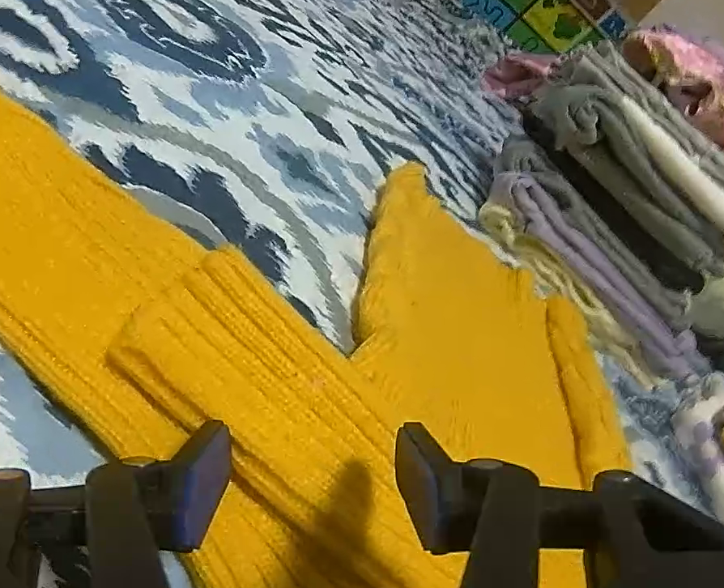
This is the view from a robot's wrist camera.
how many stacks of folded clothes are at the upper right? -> there is one stack of folded clothes there.
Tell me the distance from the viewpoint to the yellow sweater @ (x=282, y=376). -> 18.2 cm.
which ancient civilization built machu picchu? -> machu picchu was built by the inca.
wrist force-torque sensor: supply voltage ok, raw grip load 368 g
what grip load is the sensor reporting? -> the sensor reports a grip load of 368 g.
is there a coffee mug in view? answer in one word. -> no
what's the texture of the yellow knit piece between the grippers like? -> it has a ribbed knit texture with raised lines running along it.
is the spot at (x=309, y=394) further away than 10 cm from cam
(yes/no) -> Yes.
